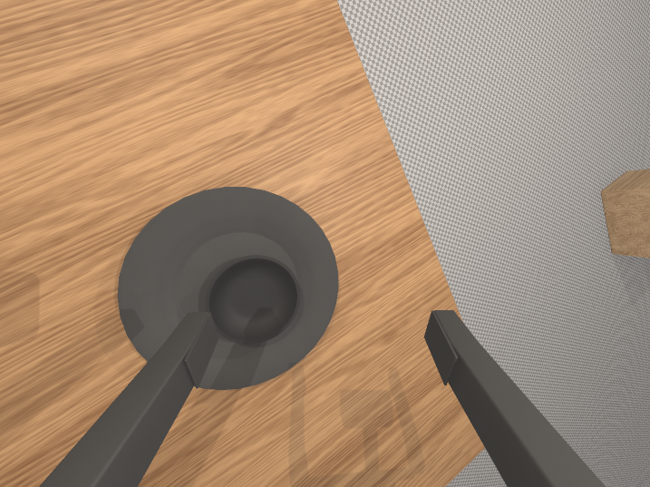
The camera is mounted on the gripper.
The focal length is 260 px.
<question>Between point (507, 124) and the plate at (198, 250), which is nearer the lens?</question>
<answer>the plate at (198, 250)</answer>
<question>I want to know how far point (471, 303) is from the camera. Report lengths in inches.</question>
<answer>~49.3 inches</answer>
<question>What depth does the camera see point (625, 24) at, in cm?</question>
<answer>~136.8 centimetres</answer>
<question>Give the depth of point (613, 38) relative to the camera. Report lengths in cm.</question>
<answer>~134.9 centimetres</answer>
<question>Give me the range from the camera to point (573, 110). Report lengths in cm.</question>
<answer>~131.8 centimetres</answer>
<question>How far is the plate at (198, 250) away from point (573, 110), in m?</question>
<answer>~1.893 metres</answer>
